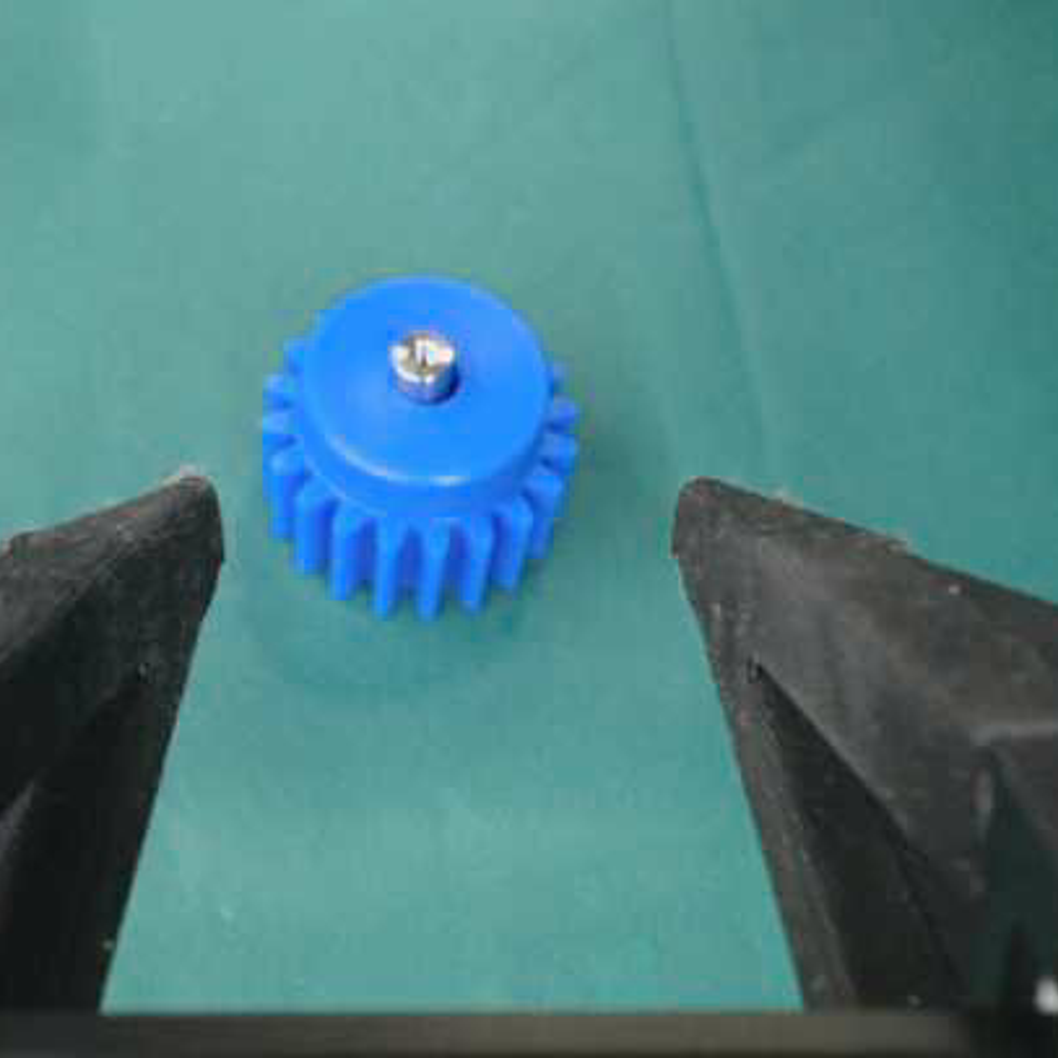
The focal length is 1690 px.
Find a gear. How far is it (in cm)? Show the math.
Position in the image: (422, 419)
Endpoints: (419, 279), (419, 612)
Apparent span = 612 - 279 = 333 px
Real span ≈ 6.8 cm
Depth = focal length × real span / apparent span = 1690 × 6.8 / 333 = 34.5 cm
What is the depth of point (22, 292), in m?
0.39
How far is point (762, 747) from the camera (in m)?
0.14
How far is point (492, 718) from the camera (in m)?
0.34
